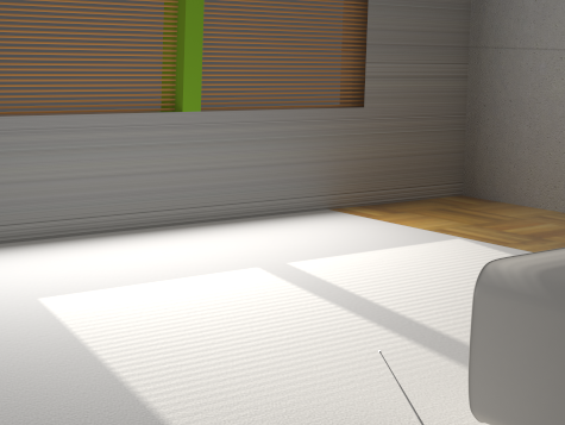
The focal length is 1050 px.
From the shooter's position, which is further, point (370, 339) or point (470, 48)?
point (470, 48)

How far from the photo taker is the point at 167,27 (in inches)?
241

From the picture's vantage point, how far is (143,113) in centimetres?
589

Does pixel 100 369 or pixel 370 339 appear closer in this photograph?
pixel 100 369

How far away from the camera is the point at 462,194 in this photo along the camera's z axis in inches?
313

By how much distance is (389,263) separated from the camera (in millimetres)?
5414

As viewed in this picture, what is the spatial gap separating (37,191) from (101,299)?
1309mm

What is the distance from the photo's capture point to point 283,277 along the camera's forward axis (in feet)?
16.3

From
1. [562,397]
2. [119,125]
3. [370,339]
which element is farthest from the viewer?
[119,125]

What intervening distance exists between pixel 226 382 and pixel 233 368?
152 millimetres

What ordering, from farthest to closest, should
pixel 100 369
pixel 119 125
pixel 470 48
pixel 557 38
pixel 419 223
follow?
1. pixel 470 48
2. pixel 557 38
3. pixel 419 223
4. pixel 119 125
5. pixel 100 369

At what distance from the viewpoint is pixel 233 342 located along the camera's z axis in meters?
3.90

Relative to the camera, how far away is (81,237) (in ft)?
18.6

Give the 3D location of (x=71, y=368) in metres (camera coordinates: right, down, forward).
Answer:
(-0.70, 0.51, 3.49)

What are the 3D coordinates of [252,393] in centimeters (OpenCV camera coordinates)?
(-10, 56, 337)

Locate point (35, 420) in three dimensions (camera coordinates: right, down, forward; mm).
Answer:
(-704, 591, 3017)

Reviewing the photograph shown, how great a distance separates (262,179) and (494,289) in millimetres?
3762

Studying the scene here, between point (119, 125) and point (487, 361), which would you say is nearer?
point (487, 361)

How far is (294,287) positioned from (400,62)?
2.94 meters

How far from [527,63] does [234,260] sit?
10.3 ft

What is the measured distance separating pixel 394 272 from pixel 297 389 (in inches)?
74.0

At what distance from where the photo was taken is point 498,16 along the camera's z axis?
755 centimetres

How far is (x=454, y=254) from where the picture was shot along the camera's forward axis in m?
5.74
